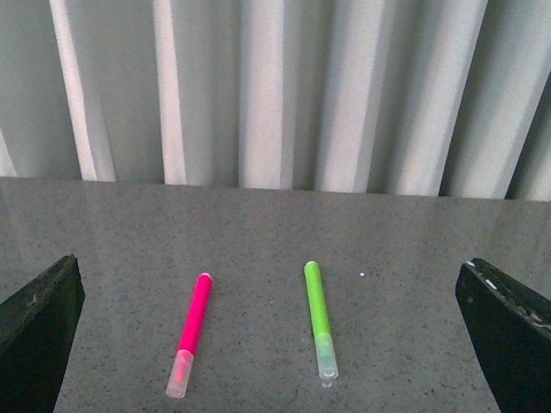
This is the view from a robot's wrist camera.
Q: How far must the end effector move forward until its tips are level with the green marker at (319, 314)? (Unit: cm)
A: 22.5 cm from the fingertips.
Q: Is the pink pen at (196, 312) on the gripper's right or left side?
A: Looks like left.
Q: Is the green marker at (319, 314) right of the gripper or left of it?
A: Hmm, right.
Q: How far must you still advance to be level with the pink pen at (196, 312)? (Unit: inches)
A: Looks like 9.0 in.
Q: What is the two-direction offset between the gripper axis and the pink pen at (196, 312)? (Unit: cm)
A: Shift 3.5 cm left and 26.2 cm down.
